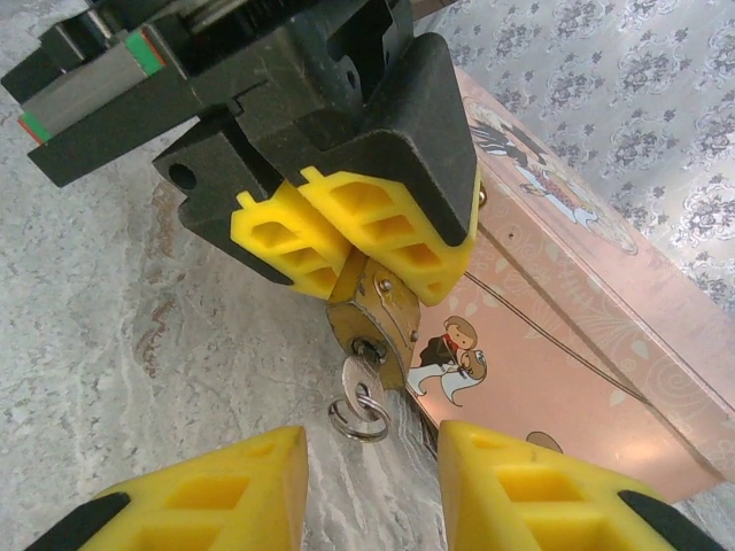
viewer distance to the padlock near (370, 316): 3.9 in
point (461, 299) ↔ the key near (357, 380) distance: 2.9 in
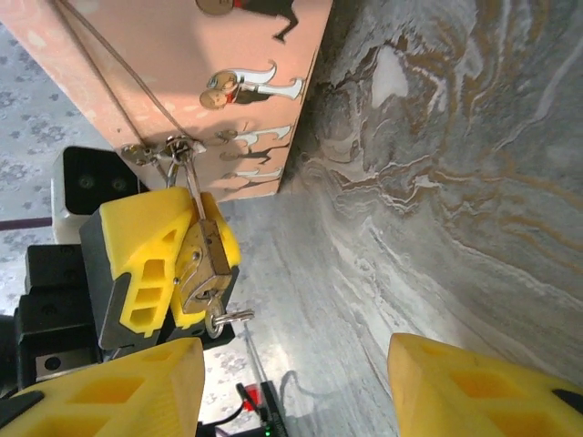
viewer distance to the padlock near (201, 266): 5.1 in
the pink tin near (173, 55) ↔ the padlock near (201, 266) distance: 2.8 in
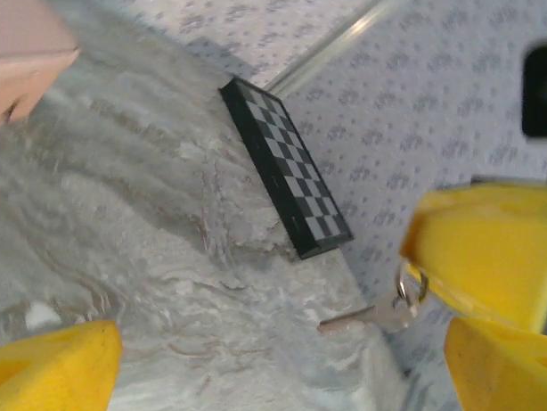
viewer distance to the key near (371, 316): 4.2 in
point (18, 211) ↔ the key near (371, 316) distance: 10.7 in
